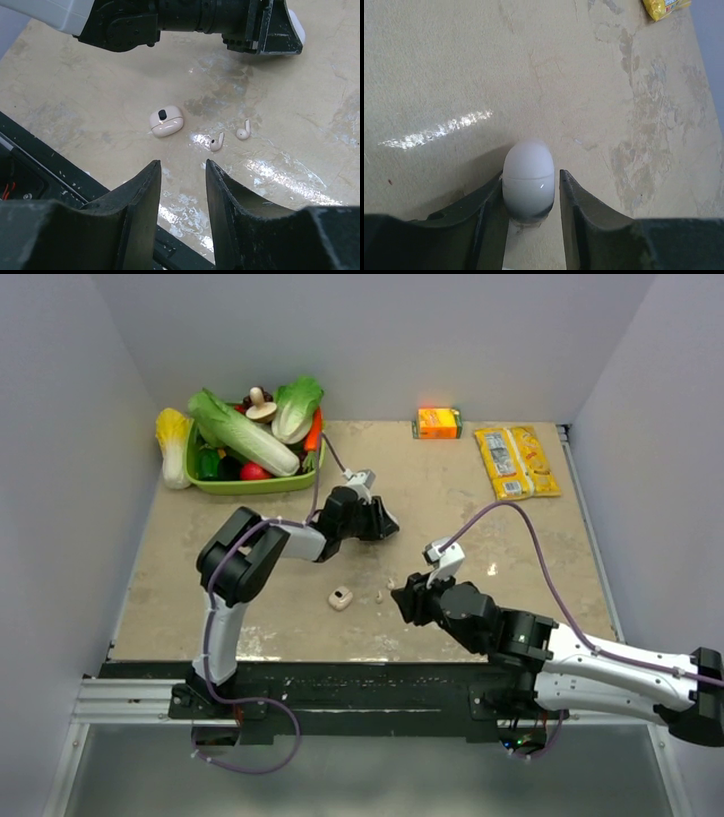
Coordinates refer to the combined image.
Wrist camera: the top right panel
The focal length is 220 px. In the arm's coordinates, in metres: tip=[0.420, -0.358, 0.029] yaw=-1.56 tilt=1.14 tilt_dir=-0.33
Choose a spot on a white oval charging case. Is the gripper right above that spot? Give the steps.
White oval charging case: at (528, 177)
Where the gripper would land: (523, 173)
Offset right in the picture ≈ -0.023 m (as if seen from straight overhead; perspective puts the point's pixel right of the landing spot)
Offset up in the picture ≈ -0.004 m
Picture right, in the arm's axes = (cos(yaw), sin(yaw)) = (cos(-1.56), sin(-1.56)) = (0.011, -1.000)
Picture up, in the arm's axes = (-sin(yaw), cos(yaw)) = (1.000, 0.011)
Move = offset right * picture right + offset up * picture up = -0.023 * (0.011, -1.000) + (-0.004) * (1.000, 0.011) = (-0.004, 0.023) m
Target = tip + move = (0.420, -0.358) + (-0.004, 0.023) = (0.416, -0.335) m
Length of the move = sqrt((-0.004)^2 + 0.023^2) = 0.023 m
Lined up (within 0.02 m)? 0.023 >= 0.02, so no
